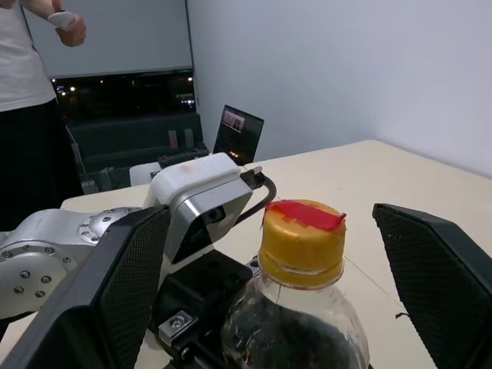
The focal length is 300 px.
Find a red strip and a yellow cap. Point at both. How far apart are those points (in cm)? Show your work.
Red strip: pixel (306, 214), depth ~ 9.1 cm
Yellow cap: pixel (301, 254), depth ~ 9.1 cm
Difference in the image plane ~ 1.2 cm
Depth difference = 9.1 - 9.1 = 0.0 cm
Straight-line distance = sqrt(difference in the image plane**2 + depth difference**2) = sqrt(1.2**2 + 0.0**2) = 1.2 cm
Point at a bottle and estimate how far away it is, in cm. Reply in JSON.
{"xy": [290, 320], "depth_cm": 10.3}
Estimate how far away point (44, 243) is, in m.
0.178
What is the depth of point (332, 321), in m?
0.104
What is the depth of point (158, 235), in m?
0.091
